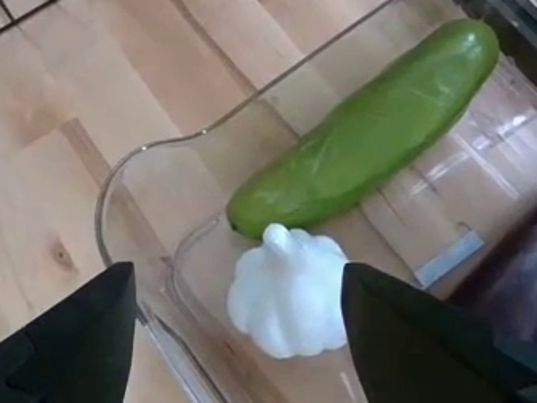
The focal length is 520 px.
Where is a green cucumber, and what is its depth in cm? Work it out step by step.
Location: (395, 116)
Opposite edges: (247, 236), (494, 37)
Span in the image = √((494 − 247)² + (236 − 37)²) = 317 px
Real span ≈ 15.7 cm
Depth = focal length × real span ÷ span in the image = 520 × 15.7 ÷ 317 = 25.8 cm
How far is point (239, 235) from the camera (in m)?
0.277
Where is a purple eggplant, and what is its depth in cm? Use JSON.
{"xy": [516, 291], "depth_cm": 22.5}
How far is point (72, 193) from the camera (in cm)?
28.8
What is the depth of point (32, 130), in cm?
30.0
